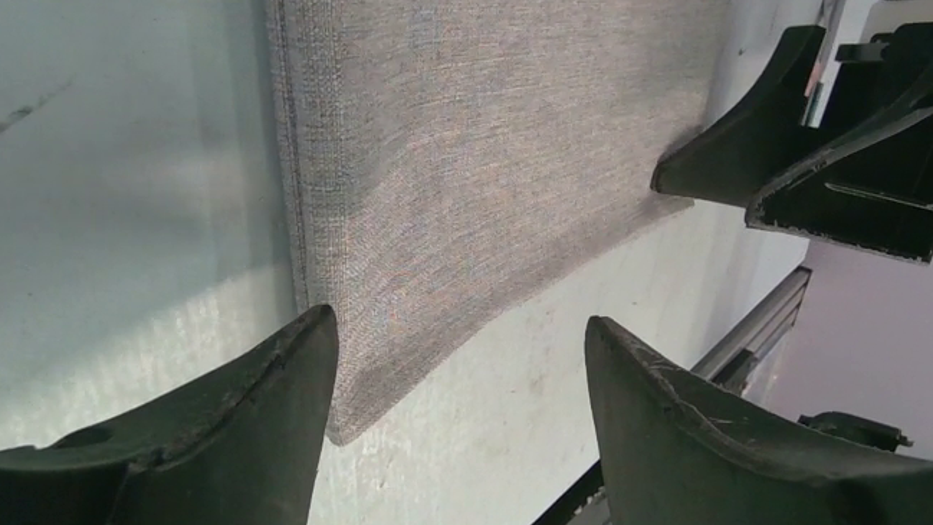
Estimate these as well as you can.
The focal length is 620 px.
- side-to-side offset of the cloth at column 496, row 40 from fingertips
Use centimetres.
= 1.1 right
- i need the depth for the cloth
Use centimetres. Just the number.
= 19.2
